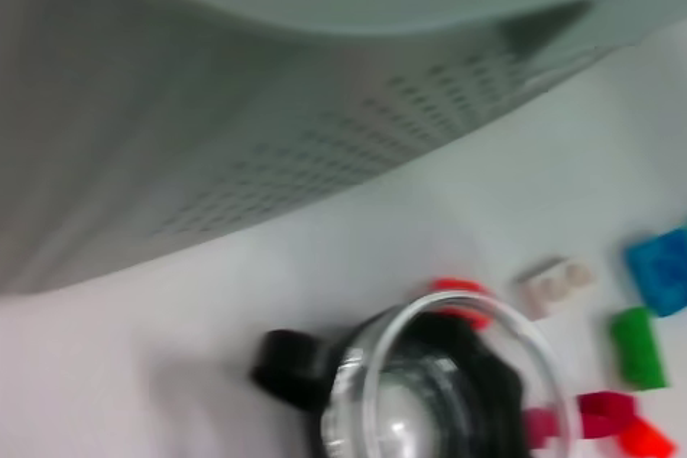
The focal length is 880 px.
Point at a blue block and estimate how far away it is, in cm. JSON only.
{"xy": [664, 266], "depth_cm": 37.5}
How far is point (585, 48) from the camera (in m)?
0.166
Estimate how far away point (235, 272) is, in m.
0.280
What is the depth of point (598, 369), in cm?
34.7
